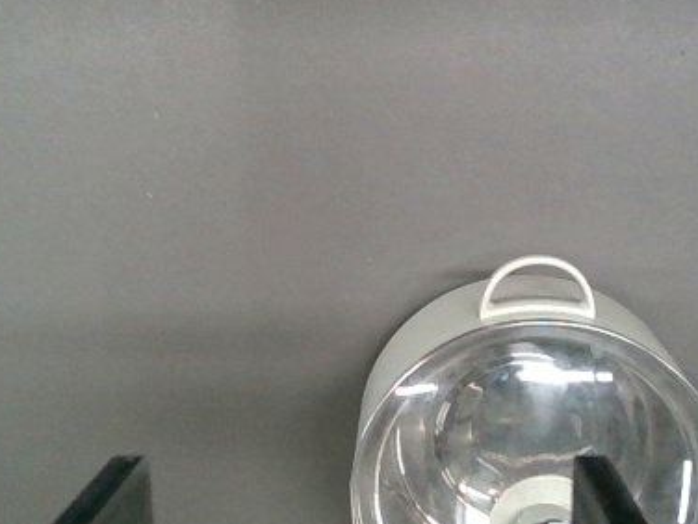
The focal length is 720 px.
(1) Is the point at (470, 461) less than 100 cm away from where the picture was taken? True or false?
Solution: True.
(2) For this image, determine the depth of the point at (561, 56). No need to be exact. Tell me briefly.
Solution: Looks like 52 cm.
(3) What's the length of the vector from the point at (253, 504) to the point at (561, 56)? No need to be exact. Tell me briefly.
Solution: My estimate is 44 cm.
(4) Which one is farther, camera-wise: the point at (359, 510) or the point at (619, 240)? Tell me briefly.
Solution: The point at (619, 240) is more distant.
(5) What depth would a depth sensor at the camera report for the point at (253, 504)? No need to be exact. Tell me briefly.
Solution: It's about 62 cm away.
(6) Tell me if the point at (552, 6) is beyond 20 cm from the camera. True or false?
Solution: True.
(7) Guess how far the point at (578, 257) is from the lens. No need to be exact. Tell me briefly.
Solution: About 55 cm.
